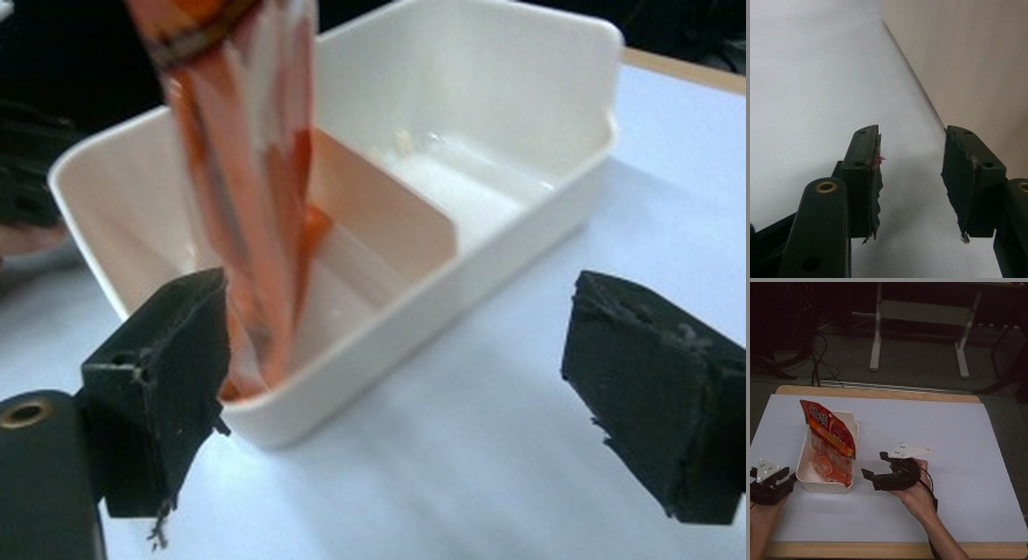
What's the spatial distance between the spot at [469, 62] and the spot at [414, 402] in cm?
20 centimetres.

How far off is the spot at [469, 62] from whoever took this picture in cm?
30 centimetres.

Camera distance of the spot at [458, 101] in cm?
32 centimetres.

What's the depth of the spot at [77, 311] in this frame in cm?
28 centimetres.

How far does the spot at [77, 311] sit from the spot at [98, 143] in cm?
11 centimetres.

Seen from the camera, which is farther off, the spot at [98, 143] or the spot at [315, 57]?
The spot at [315, 57].

